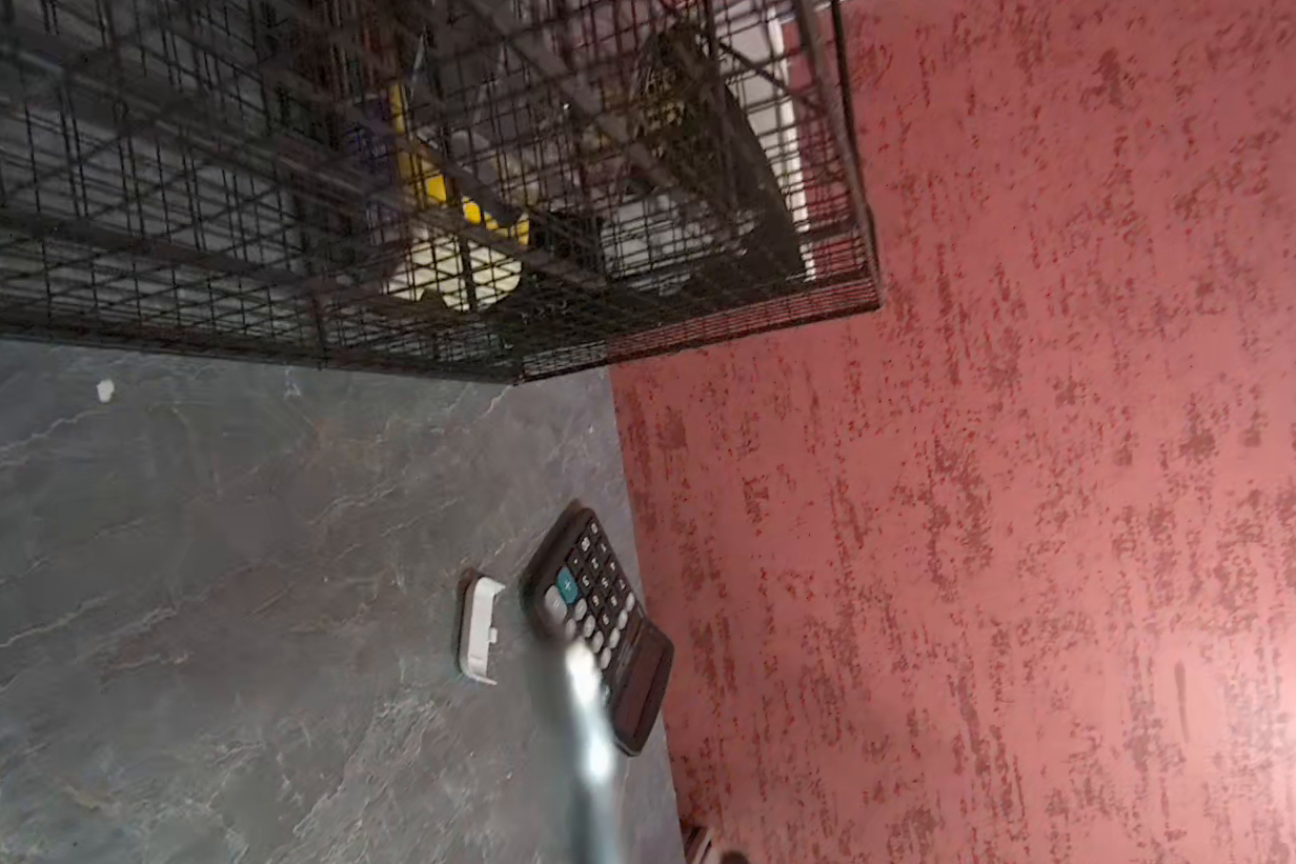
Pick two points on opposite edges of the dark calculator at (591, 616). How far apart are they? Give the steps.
Actual size ~ 15.5 cm
Endpoints: (546, 540), (654, 722)
Size in the image = sqrt((654 - 546)**2 + (722 - 540)**2) = 212 px
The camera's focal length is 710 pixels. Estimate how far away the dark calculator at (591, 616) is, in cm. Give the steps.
Depth = focal length * actual size / size in the image = 710 * 15.5 / 212 = 51.9 cm
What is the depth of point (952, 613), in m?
0.65
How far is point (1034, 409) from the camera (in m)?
0.61
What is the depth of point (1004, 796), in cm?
64.9
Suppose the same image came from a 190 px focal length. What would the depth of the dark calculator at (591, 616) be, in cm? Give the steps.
Depth = focal length * actual size / size in the image = 190 * 15.5 / 212 = 13.9 cm
